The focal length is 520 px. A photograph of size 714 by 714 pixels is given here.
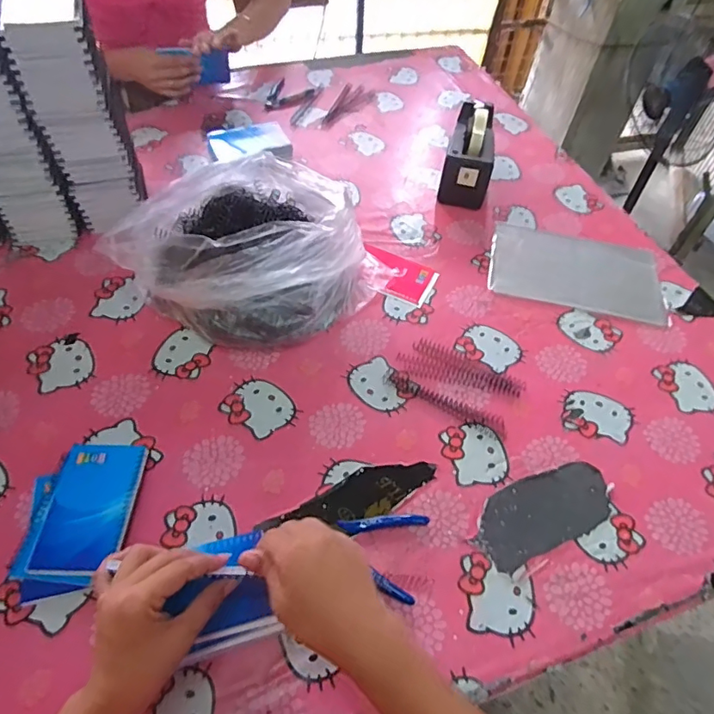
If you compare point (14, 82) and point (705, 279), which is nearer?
point (14, 82)

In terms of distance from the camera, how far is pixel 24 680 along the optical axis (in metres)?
0.457

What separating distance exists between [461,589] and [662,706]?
1.103 metres

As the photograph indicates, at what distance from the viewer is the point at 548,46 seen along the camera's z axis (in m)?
1.893

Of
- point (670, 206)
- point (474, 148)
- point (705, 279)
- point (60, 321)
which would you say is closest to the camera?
point (60, 321)

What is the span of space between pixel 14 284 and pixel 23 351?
5.21 inches

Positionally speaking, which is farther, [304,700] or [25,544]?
[25,544]

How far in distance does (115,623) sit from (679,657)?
140.8 cm

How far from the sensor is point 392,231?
84.0 cm

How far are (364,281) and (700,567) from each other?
527 millimetres

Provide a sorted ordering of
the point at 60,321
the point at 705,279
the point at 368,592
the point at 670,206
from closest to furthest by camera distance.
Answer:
1. the point at 368,592
2. the point at 60,321
3. the point at 705,279
4. the point at 670,206

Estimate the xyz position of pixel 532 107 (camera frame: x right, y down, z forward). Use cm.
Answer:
(69.5, -98.3, 204.5)

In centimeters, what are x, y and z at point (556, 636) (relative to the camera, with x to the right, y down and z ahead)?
(19.1, 26.7, 49.6)

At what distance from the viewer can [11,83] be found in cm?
61.3

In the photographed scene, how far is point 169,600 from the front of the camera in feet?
1.264

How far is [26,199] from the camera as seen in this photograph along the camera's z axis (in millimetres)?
726

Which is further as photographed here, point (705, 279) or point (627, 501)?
point (705, 279)

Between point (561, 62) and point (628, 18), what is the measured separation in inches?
9.47

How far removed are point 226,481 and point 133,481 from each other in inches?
3.76

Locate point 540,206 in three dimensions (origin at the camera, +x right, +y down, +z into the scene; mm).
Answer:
(323, -266, 912)

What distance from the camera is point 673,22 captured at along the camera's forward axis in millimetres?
1705

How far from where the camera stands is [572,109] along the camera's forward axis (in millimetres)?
1889

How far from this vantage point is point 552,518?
1.848 feet
